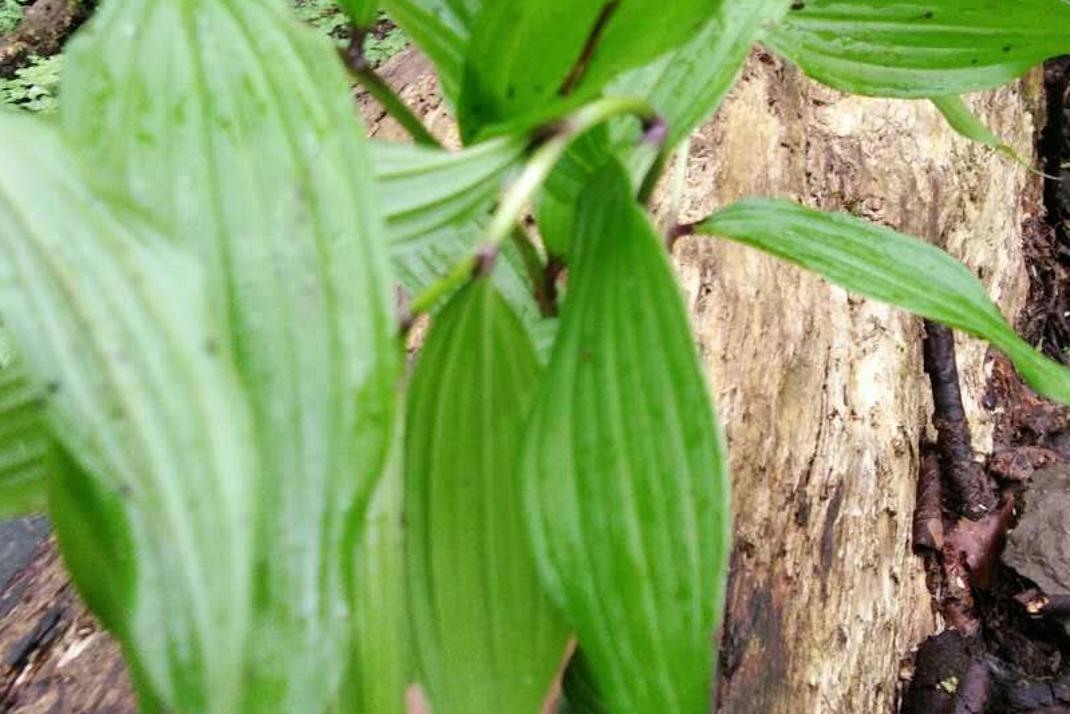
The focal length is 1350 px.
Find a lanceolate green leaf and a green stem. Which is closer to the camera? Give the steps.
Lanceolate green leaf: at (269, 280), depth ≈ 17.6 cm
Green stem: at (434, 141), depth ≈ 24.3 cm
Depths: 17.6 < 24.3
Closer to the camera: lanceolate green leaf
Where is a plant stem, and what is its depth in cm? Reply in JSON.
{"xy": [526, 193], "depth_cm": 20.7}
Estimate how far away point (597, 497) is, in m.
0.206
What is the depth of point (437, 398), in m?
0.222
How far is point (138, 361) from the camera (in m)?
0.160
